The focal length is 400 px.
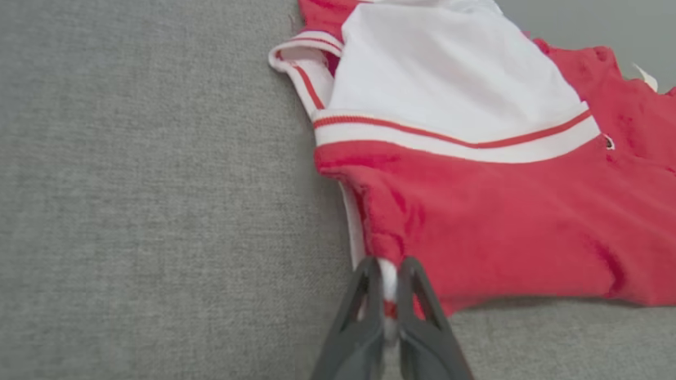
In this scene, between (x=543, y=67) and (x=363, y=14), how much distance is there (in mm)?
95

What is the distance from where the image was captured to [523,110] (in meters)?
0.18

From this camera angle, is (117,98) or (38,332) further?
(117,98)

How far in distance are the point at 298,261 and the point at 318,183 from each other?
33 millimetres

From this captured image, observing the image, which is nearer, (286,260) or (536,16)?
(286,260)

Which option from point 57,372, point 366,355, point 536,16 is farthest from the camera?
point 536,16

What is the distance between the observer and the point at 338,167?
13.7 centimetres

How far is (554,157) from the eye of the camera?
179 millimetres

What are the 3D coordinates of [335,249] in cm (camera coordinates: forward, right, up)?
(13.5, -0.1, -2.0)

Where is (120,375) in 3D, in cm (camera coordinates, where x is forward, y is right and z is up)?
(9.7, -5.2, -4.4)

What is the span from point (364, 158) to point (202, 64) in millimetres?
78

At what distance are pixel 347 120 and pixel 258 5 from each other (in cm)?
10.4

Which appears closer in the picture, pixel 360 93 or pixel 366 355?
pixel 366 355

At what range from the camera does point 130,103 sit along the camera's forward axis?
0.15 m

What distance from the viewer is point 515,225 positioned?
5.72 inches

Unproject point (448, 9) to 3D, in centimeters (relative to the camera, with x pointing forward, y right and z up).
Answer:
(19.1, 5.2, 8.5)

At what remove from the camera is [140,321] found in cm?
10.5

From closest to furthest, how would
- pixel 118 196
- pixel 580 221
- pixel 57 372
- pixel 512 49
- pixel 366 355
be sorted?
pixel 366 355 → pixel 57 372 → pixel 118 196 → pixel 580 221 → pixel 512 49

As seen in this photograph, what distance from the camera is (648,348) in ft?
0.50

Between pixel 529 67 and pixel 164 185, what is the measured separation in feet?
0.56

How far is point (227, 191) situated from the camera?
0.447 ft

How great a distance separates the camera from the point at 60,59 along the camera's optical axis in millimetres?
150

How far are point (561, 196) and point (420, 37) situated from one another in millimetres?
96
